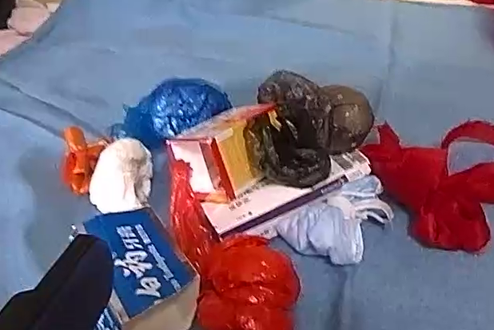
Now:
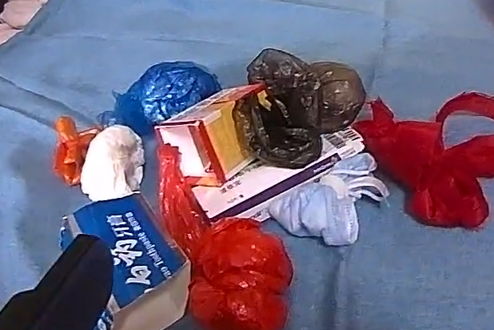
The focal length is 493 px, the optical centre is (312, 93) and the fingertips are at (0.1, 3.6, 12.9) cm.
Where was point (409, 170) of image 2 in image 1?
[414, 194]
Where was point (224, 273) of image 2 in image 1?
[234, 288]
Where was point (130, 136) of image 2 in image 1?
[140, 150]
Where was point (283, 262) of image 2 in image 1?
[291, 279]
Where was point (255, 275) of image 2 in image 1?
[263, 291]
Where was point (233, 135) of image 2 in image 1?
[243, 153]
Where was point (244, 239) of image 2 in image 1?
[253, 255]
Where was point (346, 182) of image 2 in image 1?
[353, 203]
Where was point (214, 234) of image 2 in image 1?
[224, 249]
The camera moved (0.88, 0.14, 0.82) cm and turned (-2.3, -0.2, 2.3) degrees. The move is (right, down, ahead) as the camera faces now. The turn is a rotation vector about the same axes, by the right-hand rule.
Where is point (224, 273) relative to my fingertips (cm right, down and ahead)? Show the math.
In image 1: (234, 288)
Lens distortion: too large to triangulate
Depth ~ 24.8 cm
Right of the camera ~ -4.7 cm
Down from the camera ~ 9.6 cm
From the fingertips = (right, down, depth) - fingertips = (-4.7, 9.6, 24.8) - (0.1, 3.6, 12.9) = (-4.8, 6.0, 11.9) cm
Is that point where the fingertips would close? no
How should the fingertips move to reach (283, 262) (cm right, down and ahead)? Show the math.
In image 1: (291, 279)
Lens distortion: small
Corrected for the turn = (291, 279) rotated by (2.3, 0.2, -2.3) degrees = (300, 257)
Parallax in x = 300 - 283 = 17 px
Pixels from centre = 300 - 312 = -12 px
Depth = (focal length * move right - pixels from centre * move ahead) / parallax = (493 * 0.88 - (-12) * 0.82) / 17 = (433.84 - (-9.84)) / 17 = 443.68 / 17 = 26.1 cm
Right of the camera ~ -1.6 cm
Down from the camera ~ 9.3 cm
From the fingertips = (right, down, depth) - fingertips = (-1.6, 9.3, 26.1) - (0.1, 3.6, 12.9) = (-1.7, 5.7, 13.2) cm
Is that point where the fingertips would close? no
